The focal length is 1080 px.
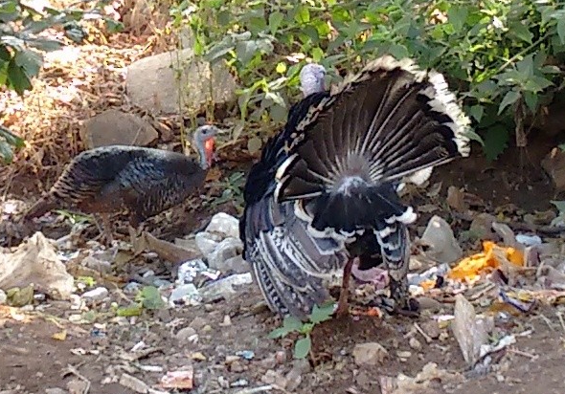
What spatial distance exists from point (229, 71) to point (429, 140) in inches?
135

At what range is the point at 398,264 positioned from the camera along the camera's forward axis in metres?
4.28

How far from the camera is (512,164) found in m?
6.93

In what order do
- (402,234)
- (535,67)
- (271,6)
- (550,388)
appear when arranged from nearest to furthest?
1. (550,388)
2. (402,234)
3. (535,67)
4. (271,6)

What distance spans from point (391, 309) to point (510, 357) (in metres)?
0.88

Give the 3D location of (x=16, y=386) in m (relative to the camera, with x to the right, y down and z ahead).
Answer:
(-1.08, 0.77, 4.36)

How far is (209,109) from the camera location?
776 cm

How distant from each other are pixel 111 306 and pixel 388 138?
181cm

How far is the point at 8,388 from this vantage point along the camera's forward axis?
433 centimetres

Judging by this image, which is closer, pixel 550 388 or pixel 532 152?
pixel 550 388

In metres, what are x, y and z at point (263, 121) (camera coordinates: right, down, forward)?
(-0.13, -0.50, 7.22)

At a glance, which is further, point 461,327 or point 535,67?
point 535,67

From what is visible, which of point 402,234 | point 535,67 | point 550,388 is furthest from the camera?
point 535,67

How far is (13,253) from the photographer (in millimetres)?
5887

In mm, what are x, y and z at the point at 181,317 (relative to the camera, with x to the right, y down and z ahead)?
(-489, 587, 5196)

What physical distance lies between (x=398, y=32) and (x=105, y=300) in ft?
7.36

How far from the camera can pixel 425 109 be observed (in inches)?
176

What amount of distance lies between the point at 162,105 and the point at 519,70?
3.32 meters

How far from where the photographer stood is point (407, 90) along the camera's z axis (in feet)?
14.4

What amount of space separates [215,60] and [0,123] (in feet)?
6.86

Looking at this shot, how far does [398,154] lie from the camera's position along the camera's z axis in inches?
176

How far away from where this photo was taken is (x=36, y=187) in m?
7.97
